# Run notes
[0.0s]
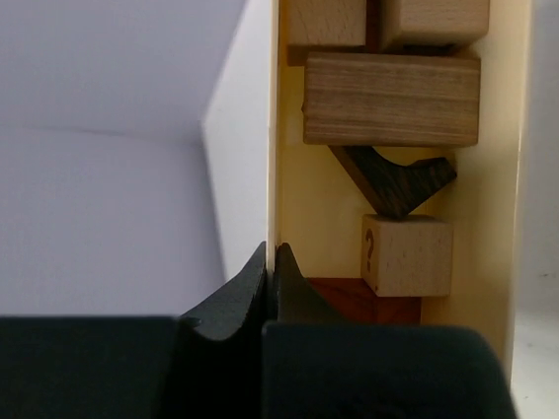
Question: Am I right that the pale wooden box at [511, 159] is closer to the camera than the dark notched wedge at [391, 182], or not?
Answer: yep

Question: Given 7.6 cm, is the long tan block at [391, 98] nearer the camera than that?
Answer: nope

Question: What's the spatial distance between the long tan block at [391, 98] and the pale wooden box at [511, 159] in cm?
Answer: Roughly 4.5 cm.

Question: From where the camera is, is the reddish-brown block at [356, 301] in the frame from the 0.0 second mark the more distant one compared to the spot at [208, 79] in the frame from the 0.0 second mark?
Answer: nope

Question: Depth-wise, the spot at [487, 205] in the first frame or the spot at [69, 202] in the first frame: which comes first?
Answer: That would be the spot at [487, 205] in the first frame.

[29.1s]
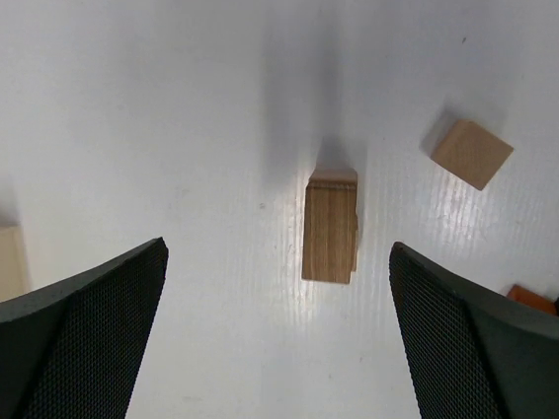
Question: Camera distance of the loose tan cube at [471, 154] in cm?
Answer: About 21.6 cm from the camera.

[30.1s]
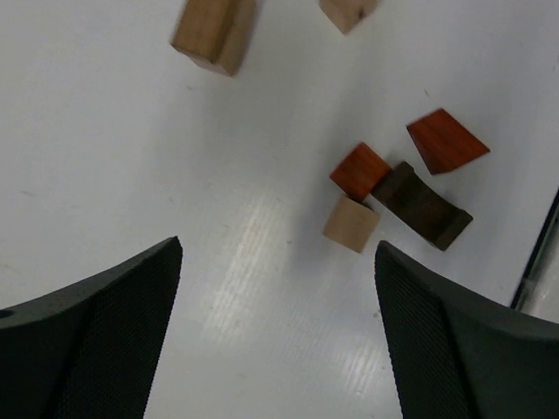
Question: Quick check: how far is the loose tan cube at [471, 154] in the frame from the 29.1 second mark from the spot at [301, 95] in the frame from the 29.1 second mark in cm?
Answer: It comes to 11.1 cm.

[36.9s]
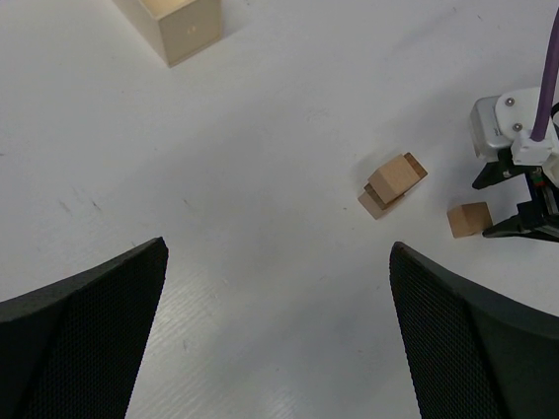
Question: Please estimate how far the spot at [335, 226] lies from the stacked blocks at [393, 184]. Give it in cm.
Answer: About 8.5 cm, straight-line.

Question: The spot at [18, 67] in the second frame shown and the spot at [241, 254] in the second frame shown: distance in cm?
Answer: Roughly 21.4 cm in a straight line.

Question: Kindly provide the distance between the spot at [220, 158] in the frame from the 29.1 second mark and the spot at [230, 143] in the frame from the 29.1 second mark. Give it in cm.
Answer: ~1.3 cm

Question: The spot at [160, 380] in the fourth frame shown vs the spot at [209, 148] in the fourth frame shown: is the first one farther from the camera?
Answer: nope

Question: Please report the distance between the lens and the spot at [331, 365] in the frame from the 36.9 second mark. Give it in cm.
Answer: Approximately 36.4 cm.

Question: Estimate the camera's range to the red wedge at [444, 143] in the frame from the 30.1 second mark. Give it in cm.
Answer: Roughly 25.1 cm from the viewpoint.

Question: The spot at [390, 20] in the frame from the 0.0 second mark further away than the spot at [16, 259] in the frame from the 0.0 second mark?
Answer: nope

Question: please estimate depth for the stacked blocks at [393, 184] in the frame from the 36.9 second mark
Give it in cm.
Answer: The stacked blocks at [393, 184] in the frame from the 36.9 second mark sits about 34.1 cm away.

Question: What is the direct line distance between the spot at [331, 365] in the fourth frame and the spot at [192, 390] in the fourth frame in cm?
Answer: ~12.8 cm

